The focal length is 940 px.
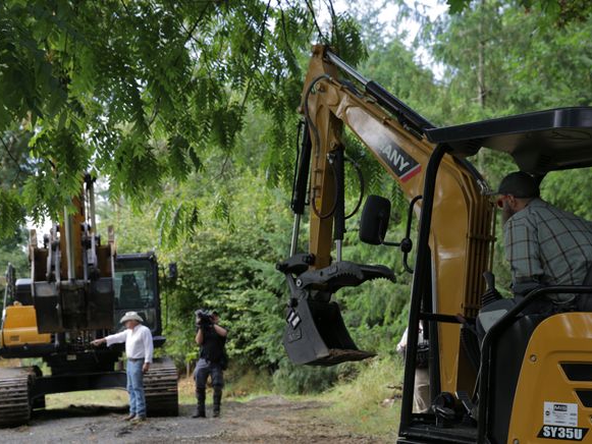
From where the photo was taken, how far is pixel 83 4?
24.5 ft

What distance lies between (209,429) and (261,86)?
594cm

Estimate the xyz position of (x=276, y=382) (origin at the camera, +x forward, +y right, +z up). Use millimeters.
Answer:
(22472, -462, -3834)

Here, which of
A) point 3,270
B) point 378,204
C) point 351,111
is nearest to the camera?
point 378,204

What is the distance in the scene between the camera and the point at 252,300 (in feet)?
83.1

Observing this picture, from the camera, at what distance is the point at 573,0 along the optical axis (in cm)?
1221

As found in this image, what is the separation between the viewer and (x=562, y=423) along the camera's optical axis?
4.47 metres

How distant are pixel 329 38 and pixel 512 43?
10.3 meters

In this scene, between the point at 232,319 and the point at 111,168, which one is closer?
the point at 111,168

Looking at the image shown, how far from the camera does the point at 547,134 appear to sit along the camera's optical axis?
5.05 metres

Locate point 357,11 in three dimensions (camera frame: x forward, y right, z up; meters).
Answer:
(25.44, 1.65, 5.69)

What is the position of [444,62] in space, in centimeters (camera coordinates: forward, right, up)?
(1925, 305, 327)

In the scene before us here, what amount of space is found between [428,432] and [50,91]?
9.00 ft

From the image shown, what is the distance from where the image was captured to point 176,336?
27052 millimetres

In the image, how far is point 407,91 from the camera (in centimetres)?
2017

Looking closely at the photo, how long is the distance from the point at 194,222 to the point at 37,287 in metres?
4.69

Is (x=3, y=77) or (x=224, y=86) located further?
(x=224, y=86)

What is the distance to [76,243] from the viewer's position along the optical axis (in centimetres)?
1332

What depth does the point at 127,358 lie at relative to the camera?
1428 cm

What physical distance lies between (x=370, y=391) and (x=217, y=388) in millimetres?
3079

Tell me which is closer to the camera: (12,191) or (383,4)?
(12,191)

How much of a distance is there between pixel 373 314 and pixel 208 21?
34.5 feet

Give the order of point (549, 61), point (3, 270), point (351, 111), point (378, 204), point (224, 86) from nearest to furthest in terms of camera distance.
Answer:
point (378, 204) < point (351, 111) < point (224, 86) < point (549, 61) < point (3, 270)
